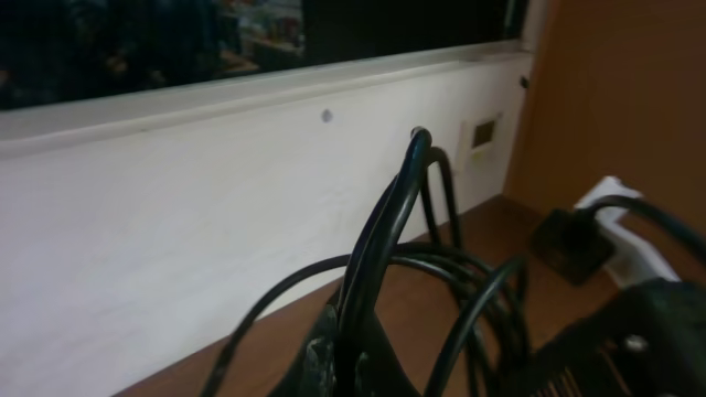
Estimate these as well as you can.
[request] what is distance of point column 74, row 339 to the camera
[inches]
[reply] 17.1 inches
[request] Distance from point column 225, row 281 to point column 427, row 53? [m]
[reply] 0.535 meters
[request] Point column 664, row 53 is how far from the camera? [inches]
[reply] 25.4 inches
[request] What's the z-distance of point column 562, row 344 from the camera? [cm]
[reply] 15.6 centimeters
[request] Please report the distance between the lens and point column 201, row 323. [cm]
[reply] 54.7 centimeters
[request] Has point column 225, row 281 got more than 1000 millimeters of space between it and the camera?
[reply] No
